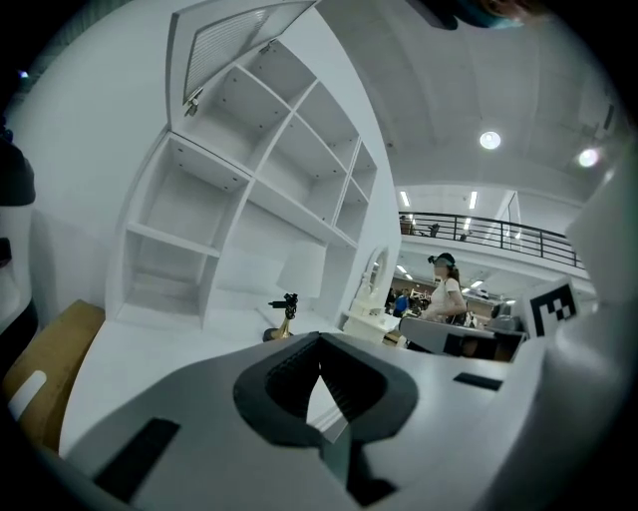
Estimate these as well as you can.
Question: Give the depth of the surface at (x=412, y=169) relative to the camera. In cm, please.
Answer: 404

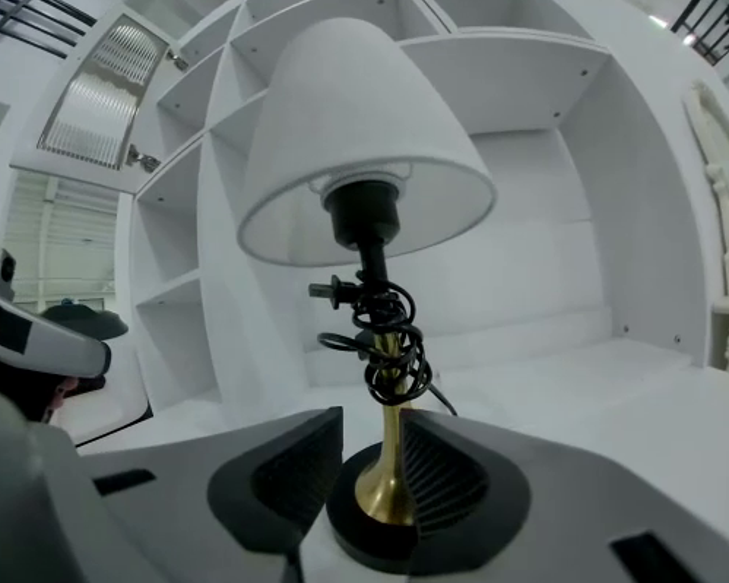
Question: Give the depth of the surface at (x=495, y=183) relative to the camera. In cm, please.
Answer: 41

